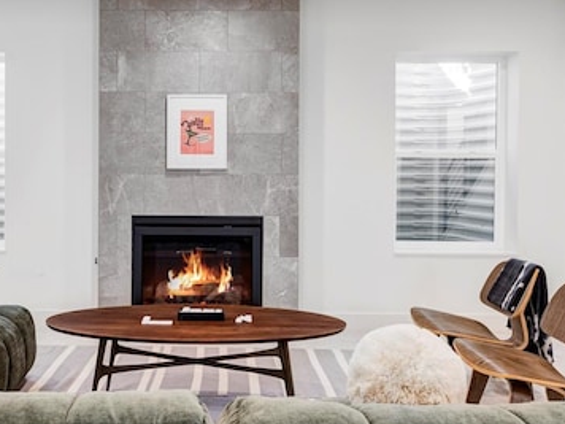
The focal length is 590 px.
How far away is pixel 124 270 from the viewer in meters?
4.48

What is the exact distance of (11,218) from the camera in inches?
178

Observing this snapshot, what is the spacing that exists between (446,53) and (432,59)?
142 mm

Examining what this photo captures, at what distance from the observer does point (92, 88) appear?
4535mm

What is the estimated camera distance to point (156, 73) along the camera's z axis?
14.5ft

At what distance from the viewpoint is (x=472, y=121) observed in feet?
16.9

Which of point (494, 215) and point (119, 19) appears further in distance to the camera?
point (494, 215)

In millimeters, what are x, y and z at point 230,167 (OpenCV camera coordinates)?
(-407, -348, 4556)

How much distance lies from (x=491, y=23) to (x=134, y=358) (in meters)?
3.79

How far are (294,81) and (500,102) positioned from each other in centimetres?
181

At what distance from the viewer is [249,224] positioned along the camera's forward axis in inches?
181

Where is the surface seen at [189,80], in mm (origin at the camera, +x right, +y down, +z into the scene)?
(-722, -1023, 4471)

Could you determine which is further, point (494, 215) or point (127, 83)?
point (494, 215)

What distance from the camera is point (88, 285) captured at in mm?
4628

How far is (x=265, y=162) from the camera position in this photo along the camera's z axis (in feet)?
15.0

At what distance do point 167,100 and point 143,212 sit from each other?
88 cm

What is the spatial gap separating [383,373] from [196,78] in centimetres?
366

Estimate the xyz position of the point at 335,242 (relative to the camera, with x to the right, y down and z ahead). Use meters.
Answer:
(0.41, 0.24, 4.86)

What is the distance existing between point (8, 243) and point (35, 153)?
2.51ft

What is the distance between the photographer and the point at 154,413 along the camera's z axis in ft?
3.07
